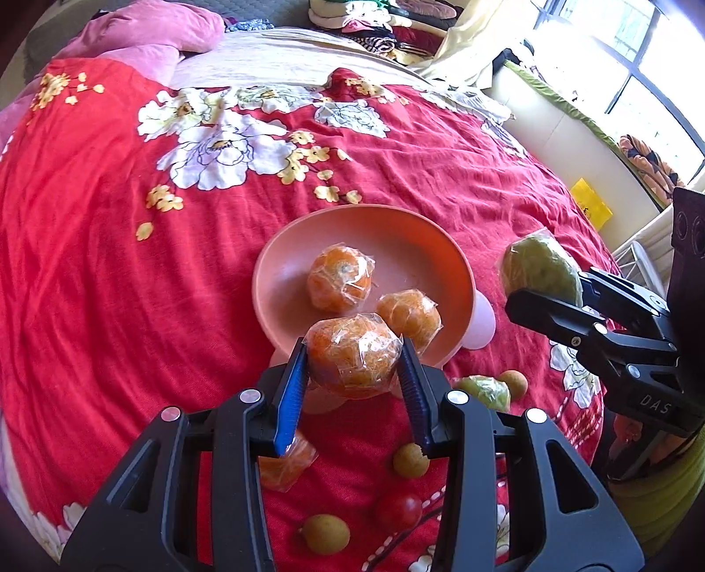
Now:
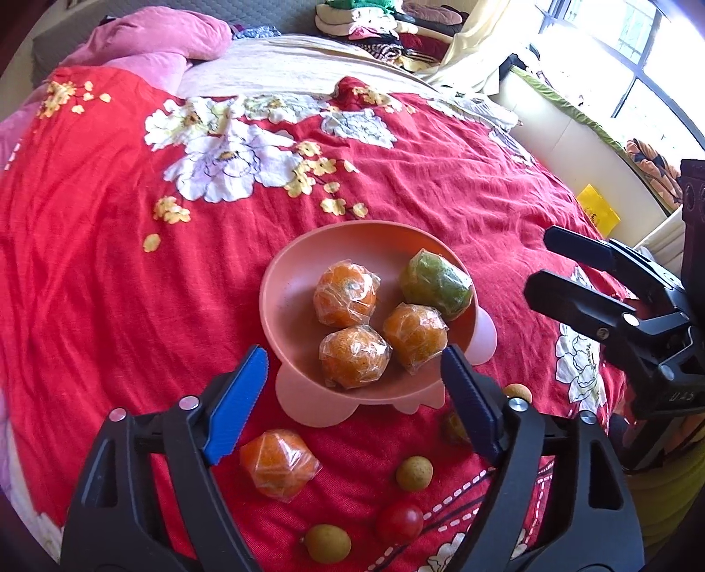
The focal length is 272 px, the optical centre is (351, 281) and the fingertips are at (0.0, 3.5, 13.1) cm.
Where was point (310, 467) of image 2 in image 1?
[307, 454]
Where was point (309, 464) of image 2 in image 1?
[306, 452]
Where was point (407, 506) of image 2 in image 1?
[405, 494]
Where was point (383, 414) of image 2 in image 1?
[380, 400]
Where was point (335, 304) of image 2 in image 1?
[328, 287]
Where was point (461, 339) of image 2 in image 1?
[457, 324]
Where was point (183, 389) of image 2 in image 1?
[176, 377]
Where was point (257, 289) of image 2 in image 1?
[250, 274]
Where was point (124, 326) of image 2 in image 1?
[117, 315]
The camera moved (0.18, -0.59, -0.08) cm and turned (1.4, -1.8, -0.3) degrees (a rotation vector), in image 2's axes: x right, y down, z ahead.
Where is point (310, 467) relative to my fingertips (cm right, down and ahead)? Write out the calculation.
In image 1: (307, 454)
Lens distortion: too large to triangulate
Estimated depth ≈ 11.5 cm
Right of the camera ≈ -2.1 cm
Down from the camera ≈ 9.6 cm
Offset = (right, down, depth) - fingertips = (-2.1, 9.6, 11.5) - (0.0, 3.5, 13.1) = (-2.1, 6.1, -1.6) cm
Is that point where the fingertips would close? no
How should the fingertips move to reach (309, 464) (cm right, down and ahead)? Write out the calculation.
In image 1: (306, 452)
Lens distortion: too large to triangulate
Estimated depth ≈ 11.6 cm
Right of the camera ≈ -2.2 cm
Down from the camera ≈ 9.5 cm
Offset = (right, down, depth) - fingertips = (-2.2, 9.5, 11.6) - (0.0, 3.5, 13.1) = (-2.2, 6.0, -1.5) cm
Is that point where the fingertips would close? no
